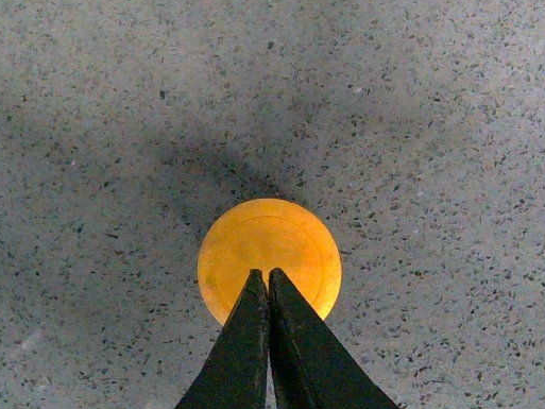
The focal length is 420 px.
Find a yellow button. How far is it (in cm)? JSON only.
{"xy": [270, 239], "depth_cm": 11.1}
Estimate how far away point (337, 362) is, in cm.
6.9
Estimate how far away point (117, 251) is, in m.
0.19
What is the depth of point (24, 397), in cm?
18.5
